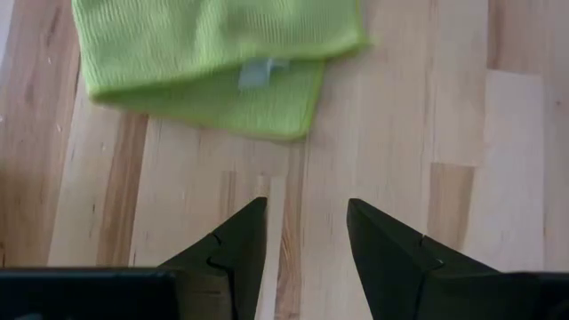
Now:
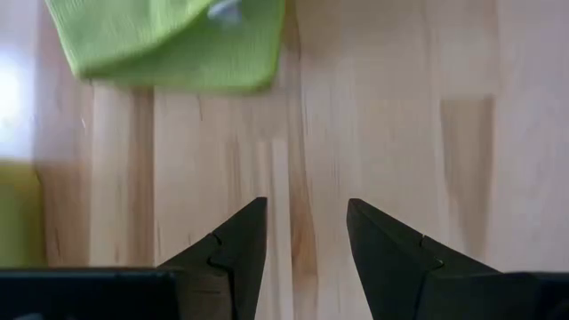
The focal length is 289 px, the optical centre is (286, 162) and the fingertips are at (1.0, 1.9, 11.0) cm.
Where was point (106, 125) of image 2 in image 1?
[86, 141]
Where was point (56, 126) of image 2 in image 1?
[23, 131]
